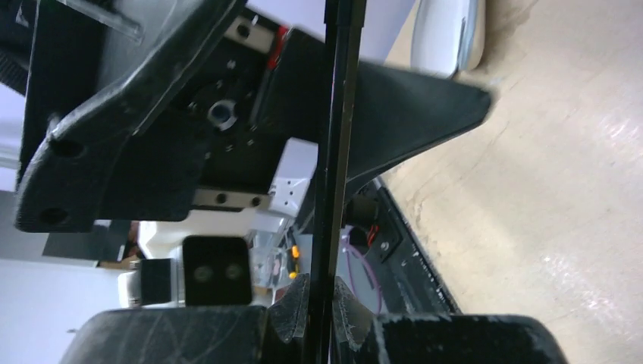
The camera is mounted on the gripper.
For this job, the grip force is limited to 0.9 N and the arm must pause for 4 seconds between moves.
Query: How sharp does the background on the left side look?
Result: Rather blurry
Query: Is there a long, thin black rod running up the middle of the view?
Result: Yes, a long, thin black rod runs up the middle.
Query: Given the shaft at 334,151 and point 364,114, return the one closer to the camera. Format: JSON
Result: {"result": "shaft at 334,151"}
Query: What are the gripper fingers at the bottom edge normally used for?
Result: Grasping and holding objects
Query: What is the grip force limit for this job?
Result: The grip force limit is 0.9 N.
